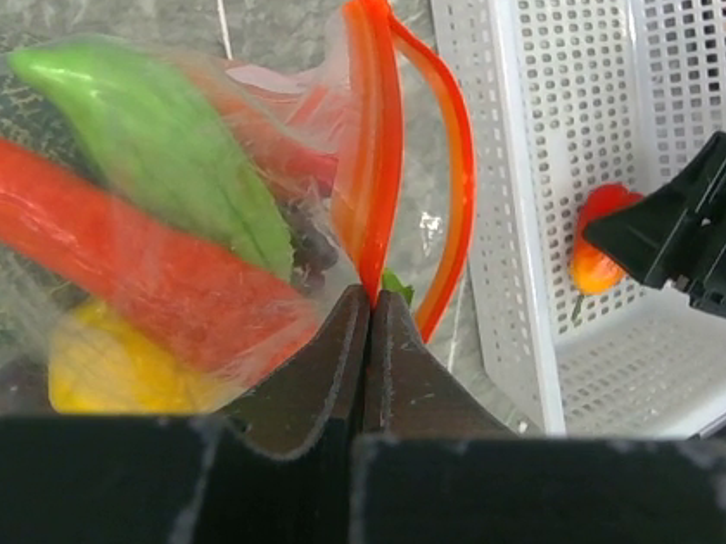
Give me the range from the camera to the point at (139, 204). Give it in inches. Roughly 8.9 in from the viewpoint.
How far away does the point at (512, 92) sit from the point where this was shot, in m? About 0.323 m.
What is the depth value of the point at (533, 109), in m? Somewhere near 0.464 m.
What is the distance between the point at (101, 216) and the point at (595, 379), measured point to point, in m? That's roughly 0.362 m.
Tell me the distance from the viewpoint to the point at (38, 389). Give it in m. It's about 0.321 m away.
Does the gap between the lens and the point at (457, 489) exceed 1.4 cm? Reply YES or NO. YES
